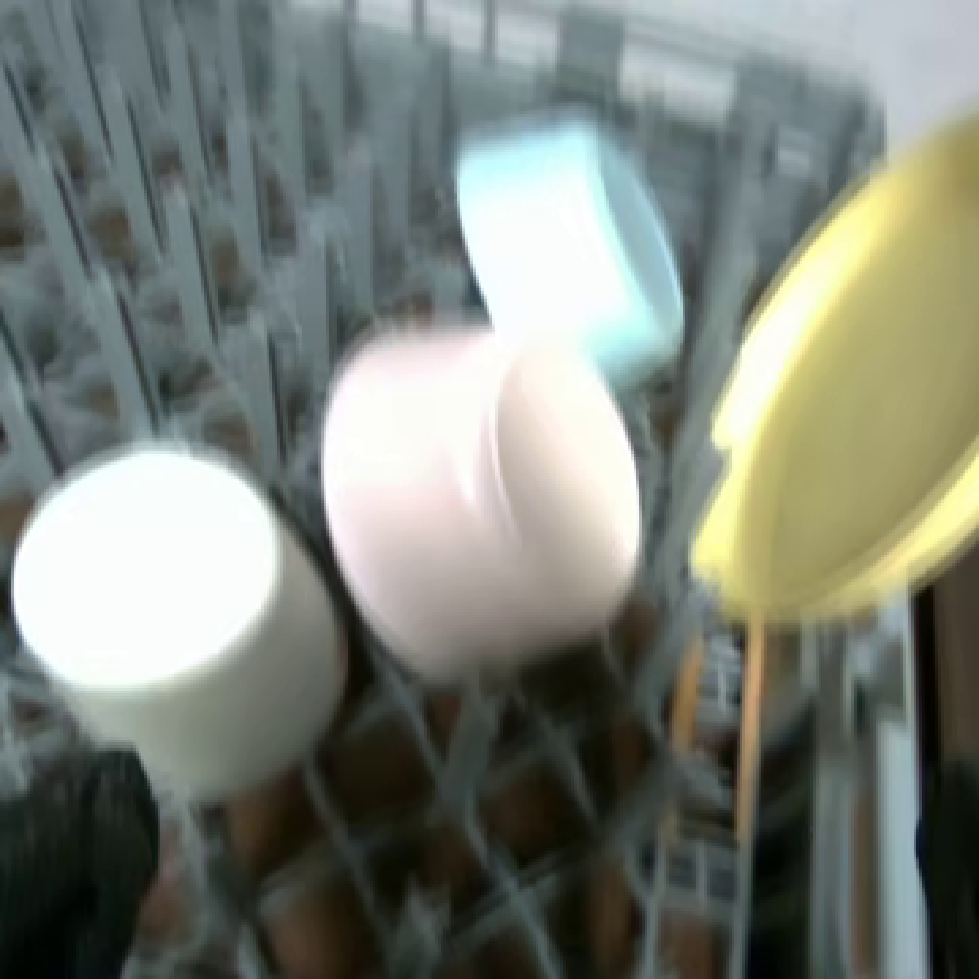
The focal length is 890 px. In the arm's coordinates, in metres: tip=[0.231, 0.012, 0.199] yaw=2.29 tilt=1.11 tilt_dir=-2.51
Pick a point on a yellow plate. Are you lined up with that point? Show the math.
Yellow plate: pixel (912, 365)
Going straight down, the gripper lands: below the image
Offset right in the image ≈ 0.150 m
Offset up in the image ≈ 0.186 m
Image right, in the arm's axes = (cos(yaw), sin(yaw)) = (cos(2.29), sin(2.29)) = (-0.659, 0.752)
Image up, in the arm's axes = (-sin(yaw), cos(yaw)) = (-0.752, -0.659)
Move = offset right × image right + offset up × image up = 0.150 × (-0.659, 0.752) + 0.186 × (-0.752, -0.659) = (-0.239, -0.010) m
New position = tip + move = (0.231, 0.012) + (-0.239, -0.010) = (-0.008, 0.002) m
Distance to move = √((-0.239)² + (-0.010)²) = 0.239 m
Lined up (within 0.02 m)? 0.239 ≥ 0.02, so no
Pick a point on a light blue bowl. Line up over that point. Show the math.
Light blue bowl: pixel (556, 202)
Going straight down, the gripper lands: below the image
Offset right in the image ≈ 0.025 m
Offset up in the image ≈ 0.240 m
Image right, in the arm's axes = (cos(yaw), sin(yaw)) = (cos(2.29), sin(2.29)) = (-0.659, 0.752)
Image up, in the arm's axes = (-sin(yaw), cos(yaw)) = (-0.752, -0.659)
Move = offset right × image right + offset up × image up = 0.025 × (-0.659, 0.752) + 0.240 × (-0.752, -0.659) = (-0.197, -0.139) m
New position = tip + move = (0.231, 0.012) + (-0.197, -0.139) = (0.034, -0.127) m
Distance to move = √((-0.197)² + (-0.139)²) = 0.241 m
Lined up already (within 0.02 m)? 0.241 ≥ 0.02, so no
